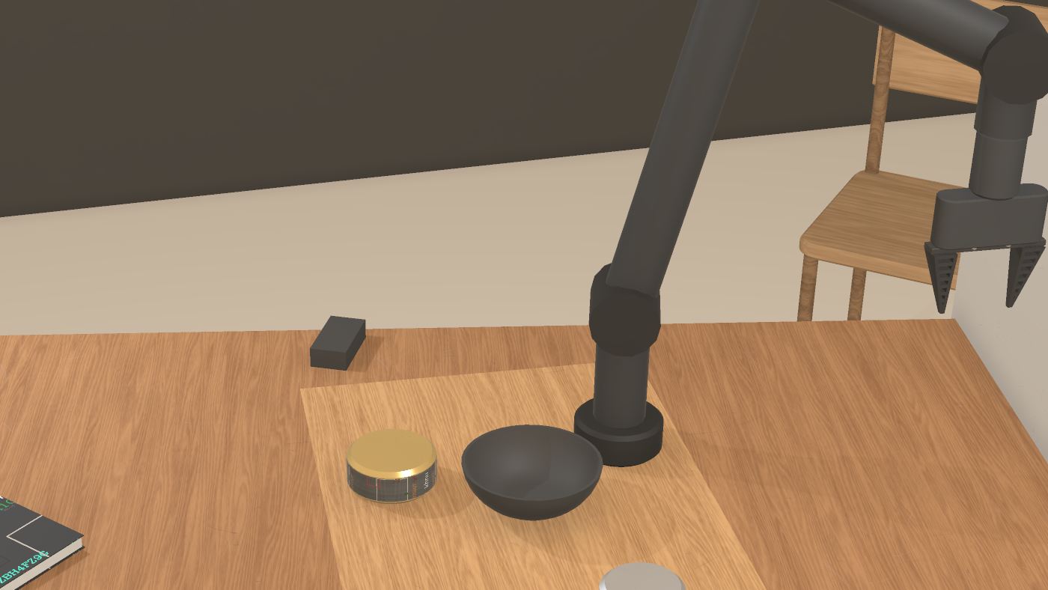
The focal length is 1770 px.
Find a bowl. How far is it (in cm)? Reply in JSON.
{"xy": [531, 470], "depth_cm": 168.7}
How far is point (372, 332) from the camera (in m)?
1.948
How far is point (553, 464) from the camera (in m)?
1.686
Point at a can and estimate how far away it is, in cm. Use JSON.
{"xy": [391, 466], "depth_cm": 163.9}
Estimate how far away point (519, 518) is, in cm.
160.5
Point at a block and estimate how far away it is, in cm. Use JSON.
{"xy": [337, 343], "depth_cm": 187.7}
